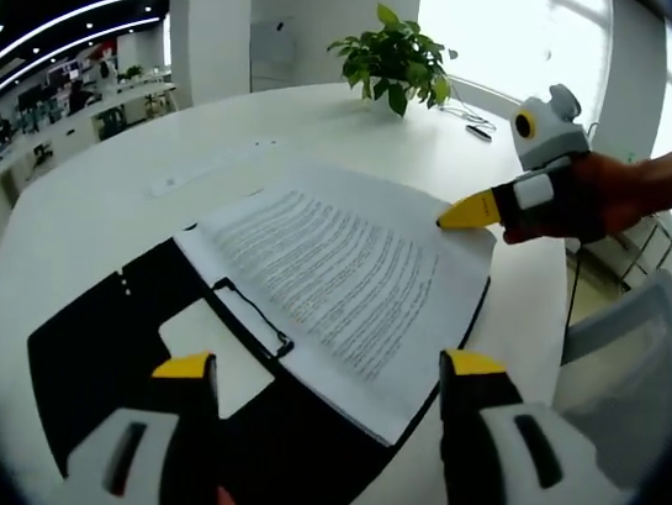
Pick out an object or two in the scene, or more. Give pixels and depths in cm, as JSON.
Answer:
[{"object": "potted plant", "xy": [395, 58], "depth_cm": 59.2}, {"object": "metal clip", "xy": [250, 319], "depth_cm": 20.7}]

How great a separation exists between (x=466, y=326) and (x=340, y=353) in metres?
0.116

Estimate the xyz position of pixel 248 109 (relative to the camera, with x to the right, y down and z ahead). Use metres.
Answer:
(-0.280, -0.457, 0.710)

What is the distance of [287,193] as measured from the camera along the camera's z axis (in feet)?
1.130

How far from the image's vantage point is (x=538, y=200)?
0.146 meters

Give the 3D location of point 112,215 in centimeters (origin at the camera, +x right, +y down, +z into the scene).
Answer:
(-35.1, -5.2, 29.4)

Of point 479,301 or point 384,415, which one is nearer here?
point 384,415

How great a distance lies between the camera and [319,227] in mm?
297

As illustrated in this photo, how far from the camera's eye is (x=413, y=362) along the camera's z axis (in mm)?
189

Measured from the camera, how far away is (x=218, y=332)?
196 mm

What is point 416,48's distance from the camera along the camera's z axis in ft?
1.920

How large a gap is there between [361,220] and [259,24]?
3594 mm

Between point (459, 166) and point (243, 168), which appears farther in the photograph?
point (459, 166)

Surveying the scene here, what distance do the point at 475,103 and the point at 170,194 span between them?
2320mm

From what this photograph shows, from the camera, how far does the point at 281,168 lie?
41.3cm

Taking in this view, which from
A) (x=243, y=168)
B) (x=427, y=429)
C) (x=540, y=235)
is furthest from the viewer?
(x=243, y=168)

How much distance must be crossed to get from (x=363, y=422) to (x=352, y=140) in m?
0.537

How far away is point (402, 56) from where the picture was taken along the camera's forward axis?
0.586m
